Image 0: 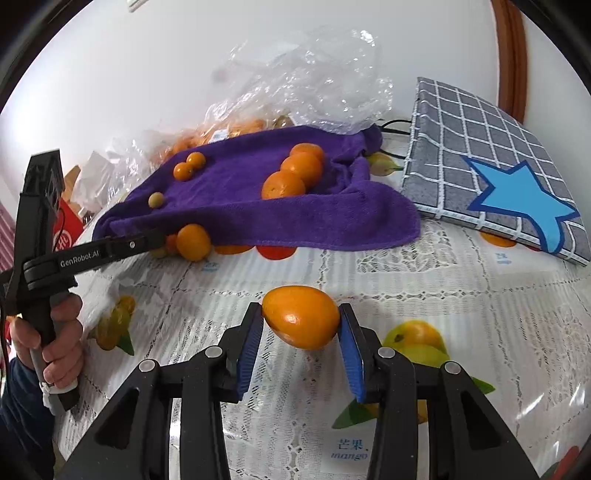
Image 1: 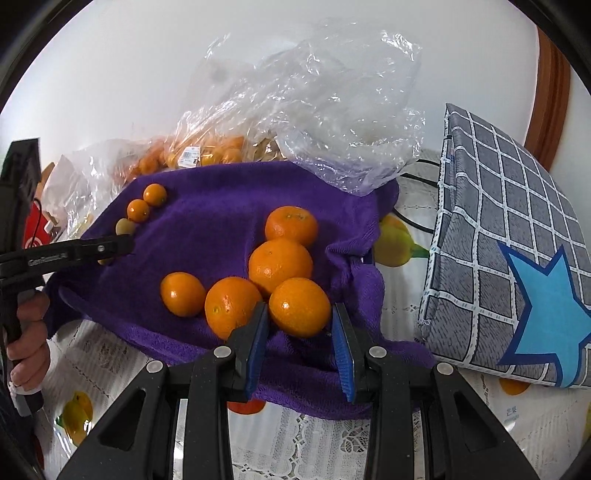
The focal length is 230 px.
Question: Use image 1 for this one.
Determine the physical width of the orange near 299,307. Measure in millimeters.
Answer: Maybe 30 millimeters.

